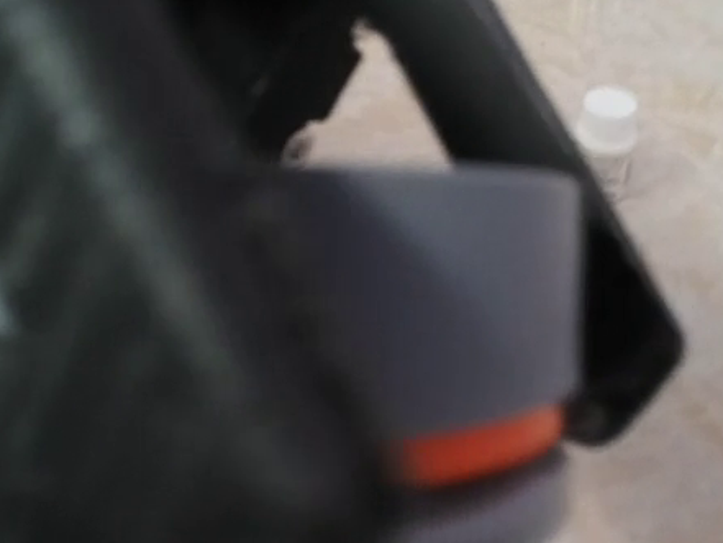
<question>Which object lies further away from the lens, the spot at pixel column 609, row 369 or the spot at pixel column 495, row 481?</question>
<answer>the spot at pixel column 609, row 369</answer>
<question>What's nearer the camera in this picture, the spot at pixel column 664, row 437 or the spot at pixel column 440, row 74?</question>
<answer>the spot at pixel column 440, row 74</answer>
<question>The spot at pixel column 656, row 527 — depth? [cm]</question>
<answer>32.7 centimetres</answer>
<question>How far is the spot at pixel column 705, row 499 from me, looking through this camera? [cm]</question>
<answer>33.3 centimetres</answer>
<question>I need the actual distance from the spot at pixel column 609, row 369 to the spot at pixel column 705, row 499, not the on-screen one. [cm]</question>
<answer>29.6 centimetres</answer>
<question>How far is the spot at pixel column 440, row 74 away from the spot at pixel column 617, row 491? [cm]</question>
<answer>29.4 centimetres</answer>
